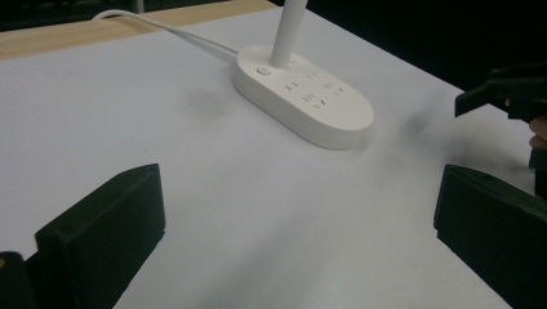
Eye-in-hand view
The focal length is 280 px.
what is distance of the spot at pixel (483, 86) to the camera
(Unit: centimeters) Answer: 29.3 centimeters
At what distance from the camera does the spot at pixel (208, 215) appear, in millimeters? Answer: 215 millimeters
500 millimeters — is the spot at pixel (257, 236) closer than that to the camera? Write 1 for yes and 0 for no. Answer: 1
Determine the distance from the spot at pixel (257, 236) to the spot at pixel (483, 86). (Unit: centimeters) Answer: 28.1 centimeters
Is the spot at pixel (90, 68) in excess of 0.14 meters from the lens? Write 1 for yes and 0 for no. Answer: 1
